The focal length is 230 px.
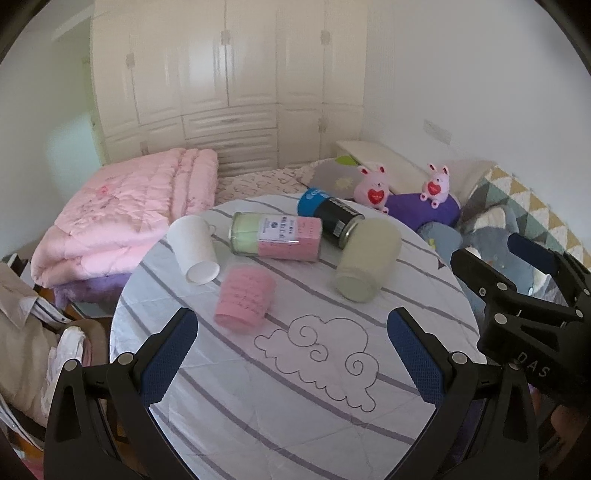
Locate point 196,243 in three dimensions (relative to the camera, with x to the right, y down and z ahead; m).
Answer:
(-0.136, 0.004, 0.297)

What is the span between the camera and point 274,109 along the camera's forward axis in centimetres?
166.8

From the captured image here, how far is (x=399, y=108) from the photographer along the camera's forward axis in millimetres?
1337

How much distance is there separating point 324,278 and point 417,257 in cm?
17.5

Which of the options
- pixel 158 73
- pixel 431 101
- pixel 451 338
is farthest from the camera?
pixel 158 73

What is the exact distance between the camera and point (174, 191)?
36.32 inches

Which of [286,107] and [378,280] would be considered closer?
[378,280]

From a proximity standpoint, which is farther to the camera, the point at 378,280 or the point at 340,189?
the point at 340,189

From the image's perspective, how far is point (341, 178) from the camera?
121.1cm

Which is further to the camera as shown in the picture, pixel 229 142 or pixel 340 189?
pixel 229 142

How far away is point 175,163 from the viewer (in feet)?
3.654

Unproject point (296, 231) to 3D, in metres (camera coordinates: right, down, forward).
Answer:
(0.001, -0.011, 0.313)

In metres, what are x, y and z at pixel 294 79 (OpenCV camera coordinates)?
(-0.003, -1.301, 1.529)

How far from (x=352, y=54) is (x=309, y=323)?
2.112 metres

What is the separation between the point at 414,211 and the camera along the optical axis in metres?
0.746

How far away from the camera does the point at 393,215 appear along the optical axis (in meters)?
0.737

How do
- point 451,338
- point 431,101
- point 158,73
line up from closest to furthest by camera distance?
1. point 451,338
2. point 431,101
3. point 158,73

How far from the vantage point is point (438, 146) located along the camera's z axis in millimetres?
1090

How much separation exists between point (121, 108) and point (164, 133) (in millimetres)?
493

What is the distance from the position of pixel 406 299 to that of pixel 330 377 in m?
0.158

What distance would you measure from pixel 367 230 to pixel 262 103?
1739 mm

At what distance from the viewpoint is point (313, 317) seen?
27.6 centimetres

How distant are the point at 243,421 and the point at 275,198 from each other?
41.2cm
